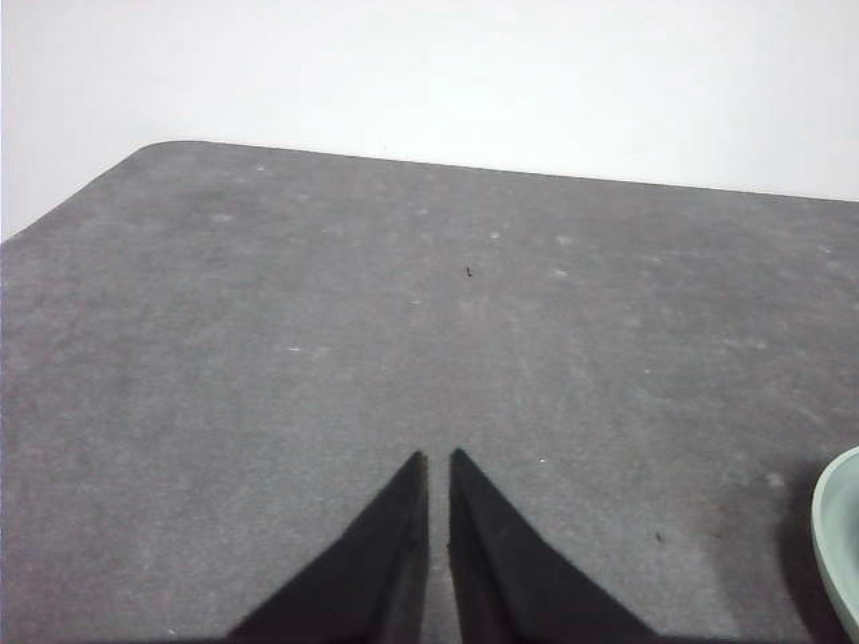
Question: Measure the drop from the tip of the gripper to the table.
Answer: 125 mm

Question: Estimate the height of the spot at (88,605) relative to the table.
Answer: 0 mm

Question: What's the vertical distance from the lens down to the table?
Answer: 214 mm

